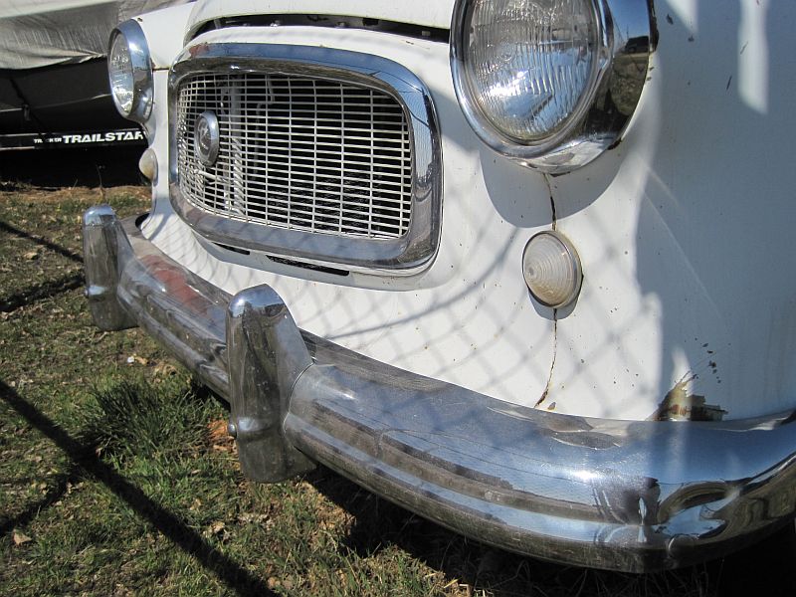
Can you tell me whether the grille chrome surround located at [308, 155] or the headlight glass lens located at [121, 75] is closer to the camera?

The grille chrome surround

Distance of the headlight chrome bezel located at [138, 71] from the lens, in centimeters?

236.9 cm

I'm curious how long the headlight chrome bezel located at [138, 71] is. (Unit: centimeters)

19.9 cm

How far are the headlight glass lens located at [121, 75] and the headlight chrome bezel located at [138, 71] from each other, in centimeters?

6.1 cm

